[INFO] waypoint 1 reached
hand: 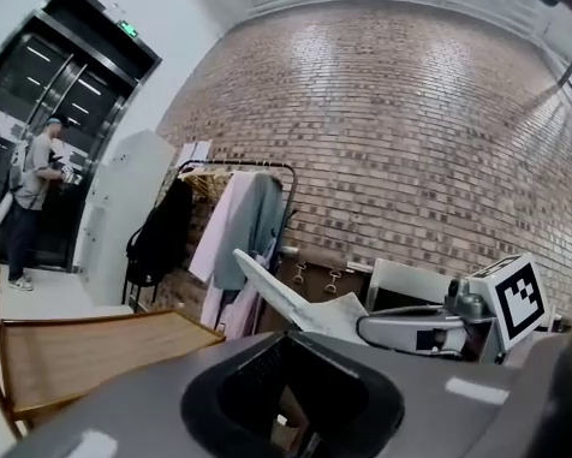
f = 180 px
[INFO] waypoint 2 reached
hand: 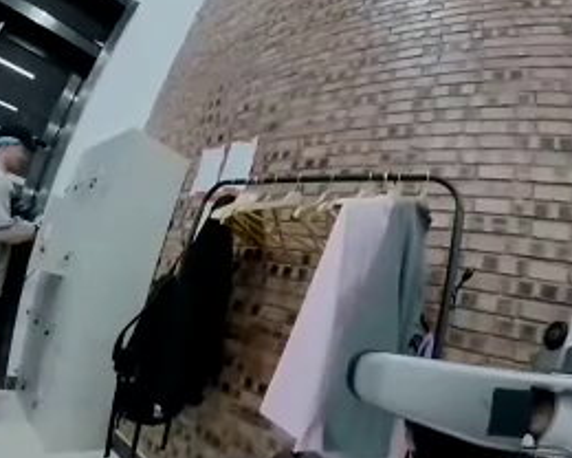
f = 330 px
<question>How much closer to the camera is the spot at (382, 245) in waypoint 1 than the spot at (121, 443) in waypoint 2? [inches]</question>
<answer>23.9 in</answer>
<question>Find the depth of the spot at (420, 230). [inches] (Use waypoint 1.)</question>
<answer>35.0 in</answer>
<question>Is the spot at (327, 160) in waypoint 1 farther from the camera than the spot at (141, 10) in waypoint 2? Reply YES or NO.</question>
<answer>NO</answer>
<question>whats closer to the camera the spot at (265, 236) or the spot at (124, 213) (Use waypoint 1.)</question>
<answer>the spot at (265, 236)</answer>
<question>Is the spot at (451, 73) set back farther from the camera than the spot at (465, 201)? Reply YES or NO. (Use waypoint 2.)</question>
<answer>YES</answer>
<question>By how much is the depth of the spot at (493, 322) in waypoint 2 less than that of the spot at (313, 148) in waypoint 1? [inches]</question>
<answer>16.1 in</answer>
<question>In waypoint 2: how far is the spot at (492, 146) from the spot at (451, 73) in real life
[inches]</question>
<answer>15.1 in</answer>
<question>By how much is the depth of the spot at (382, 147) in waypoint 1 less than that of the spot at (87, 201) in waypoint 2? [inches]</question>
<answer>29.4 in</answer>
